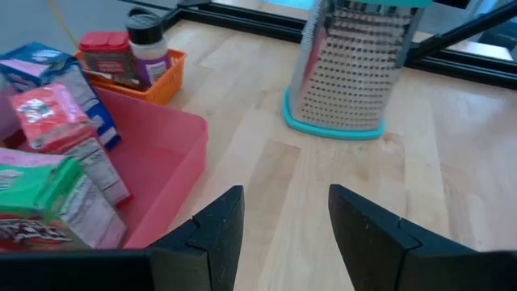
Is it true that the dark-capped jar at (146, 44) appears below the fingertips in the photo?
No.

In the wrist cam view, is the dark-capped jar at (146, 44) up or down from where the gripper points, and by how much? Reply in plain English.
0.067 meters up.

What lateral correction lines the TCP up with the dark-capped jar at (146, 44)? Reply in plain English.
It comes to 0.160 meters left.

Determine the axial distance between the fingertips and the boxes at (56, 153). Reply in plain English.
I'd say 0.085 meters.

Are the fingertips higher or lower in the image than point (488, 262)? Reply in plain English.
In the image, the fingertips appear higher than point (488, 262).

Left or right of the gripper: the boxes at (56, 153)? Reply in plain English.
I'm going with left.

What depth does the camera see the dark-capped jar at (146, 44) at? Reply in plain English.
That's 0.340 meters.

